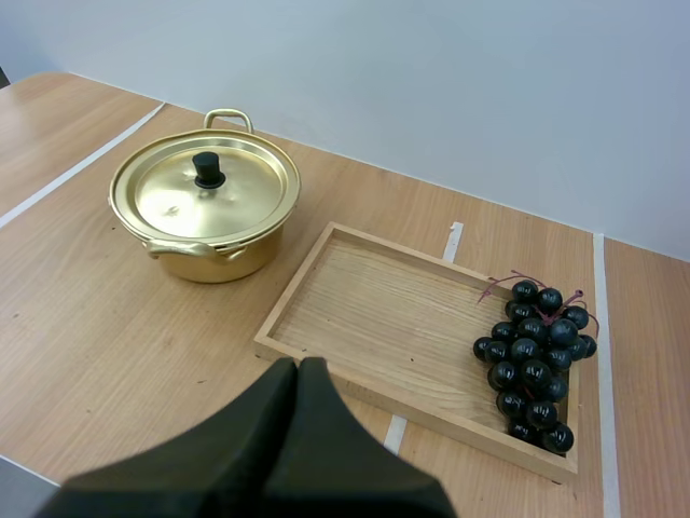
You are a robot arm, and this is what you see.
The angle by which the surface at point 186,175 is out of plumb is 81 deg.
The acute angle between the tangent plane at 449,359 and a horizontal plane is 0 deg.
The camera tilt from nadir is 42 deg.
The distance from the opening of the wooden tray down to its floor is 0.016 meters.
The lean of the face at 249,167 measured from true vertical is 75 deg.
